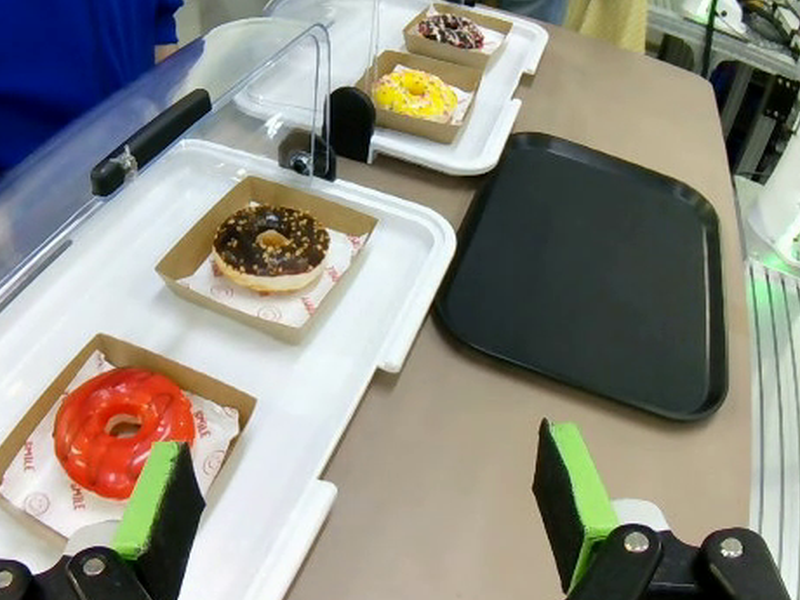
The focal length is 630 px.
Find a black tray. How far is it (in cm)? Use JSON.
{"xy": [583, 280], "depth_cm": 53.0}
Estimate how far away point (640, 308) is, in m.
0.508
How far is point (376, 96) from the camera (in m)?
0.674
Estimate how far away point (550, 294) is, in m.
0.518
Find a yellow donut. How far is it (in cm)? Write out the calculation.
Pixel: (420, 94)
Endpoints: (376, 84), (457, 104)
Span in the image = √((457 − 376)² + (104 − 84)²) = 83 px
Actual span ≈ 9.5 cm
Depth = focal length × actual span / span in the image = 630 × 9.5 / 83 = 72.1 cm
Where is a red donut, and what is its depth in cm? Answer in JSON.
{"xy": [100, 460], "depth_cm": 35.3}
